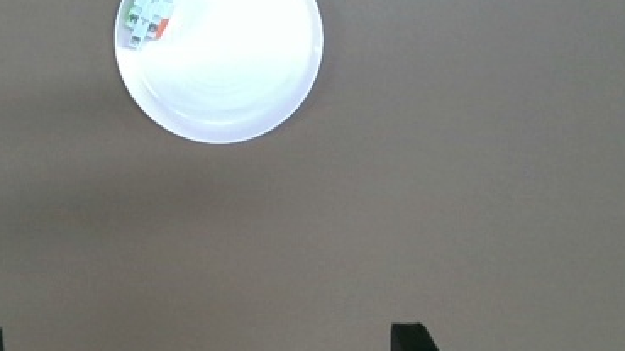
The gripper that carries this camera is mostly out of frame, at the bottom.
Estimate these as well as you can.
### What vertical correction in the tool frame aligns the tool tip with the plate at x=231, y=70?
Up 3.5cm

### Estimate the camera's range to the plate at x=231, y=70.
59.6cm

